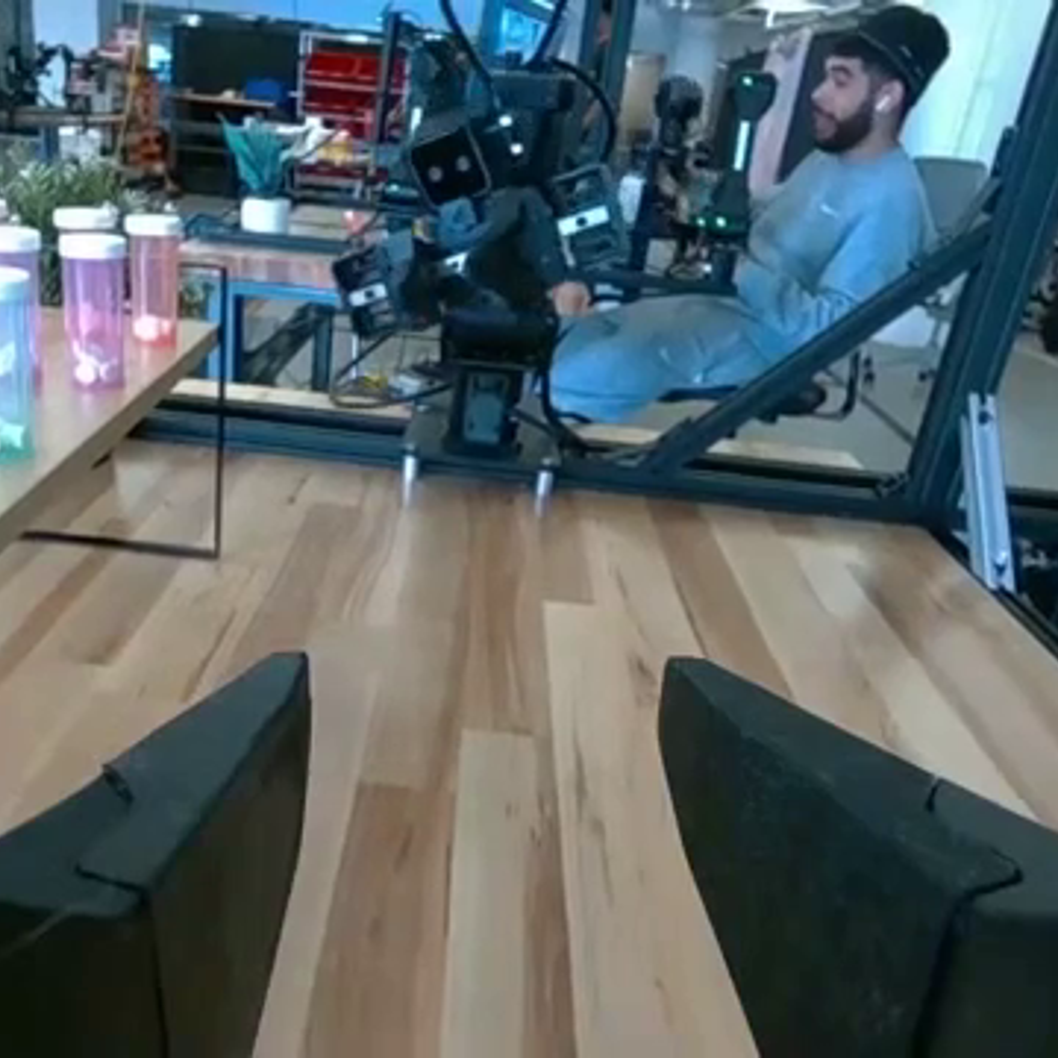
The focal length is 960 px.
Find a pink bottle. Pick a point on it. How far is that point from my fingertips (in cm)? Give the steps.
Where the fingertips would meet: pixel (505, 703), depth ≈ 11.0 cm
Pink bottle: pixel (89, 251), depth ≈ 39.2 cm
Ahead = object depth - fingertip depth = 39.2 - 11.0 = 28.2 cm
Right of the fingertips ≈ -14.6 cm
Down from the fingertips ≈ -13.7 cm
Distance = √(ahead² + right² + down²) = √(28.2² + (-14.6)² + (-13.7)²) = 34.6 cm
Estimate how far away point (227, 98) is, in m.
3.695
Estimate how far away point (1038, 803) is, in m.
0.449
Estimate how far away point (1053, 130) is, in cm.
63.6
